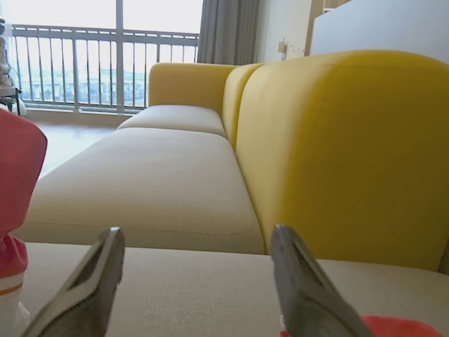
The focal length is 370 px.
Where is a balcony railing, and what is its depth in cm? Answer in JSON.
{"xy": [69, 76], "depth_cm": 412.2}
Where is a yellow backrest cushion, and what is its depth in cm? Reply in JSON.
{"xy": [358, 119], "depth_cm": 60.8}
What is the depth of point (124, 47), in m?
3.999
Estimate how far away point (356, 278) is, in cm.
50.2
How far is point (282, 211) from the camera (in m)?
0.714
